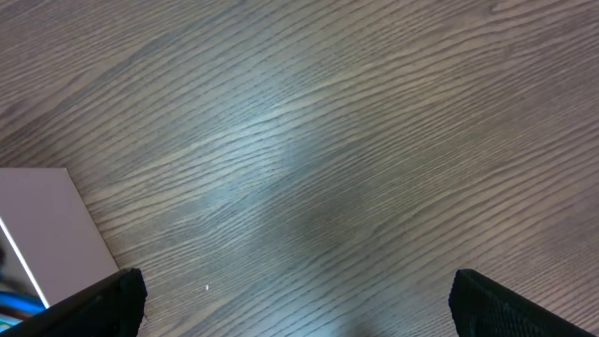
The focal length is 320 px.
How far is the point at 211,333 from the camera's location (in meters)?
0.342

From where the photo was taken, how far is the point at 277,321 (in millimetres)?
346

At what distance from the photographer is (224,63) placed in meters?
0.345

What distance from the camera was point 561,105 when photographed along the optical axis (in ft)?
1.201

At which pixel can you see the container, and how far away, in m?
[46,226], 0.267 m

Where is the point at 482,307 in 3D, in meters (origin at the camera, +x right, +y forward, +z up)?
(0.045, 0.080, -0.034)

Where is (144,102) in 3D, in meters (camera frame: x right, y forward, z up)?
(-0.166, 0.340, 0.070)

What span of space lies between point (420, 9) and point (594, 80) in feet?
0.697

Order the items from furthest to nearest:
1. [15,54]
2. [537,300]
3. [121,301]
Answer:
[537,300]
[15,54]
[121,301]

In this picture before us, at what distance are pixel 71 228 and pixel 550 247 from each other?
1.647 ft

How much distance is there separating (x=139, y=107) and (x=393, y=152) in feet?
0.914

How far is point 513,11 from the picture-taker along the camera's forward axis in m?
0.364

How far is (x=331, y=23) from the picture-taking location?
0.352 m

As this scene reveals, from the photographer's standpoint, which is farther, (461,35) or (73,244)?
(461,35)

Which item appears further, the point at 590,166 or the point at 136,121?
the point at 590,166

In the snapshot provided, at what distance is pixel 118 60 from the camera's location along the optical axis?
1.111ft

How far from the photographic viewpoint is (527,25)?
0.365 meters

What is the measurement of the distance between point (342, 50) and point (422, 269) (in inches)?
10.09
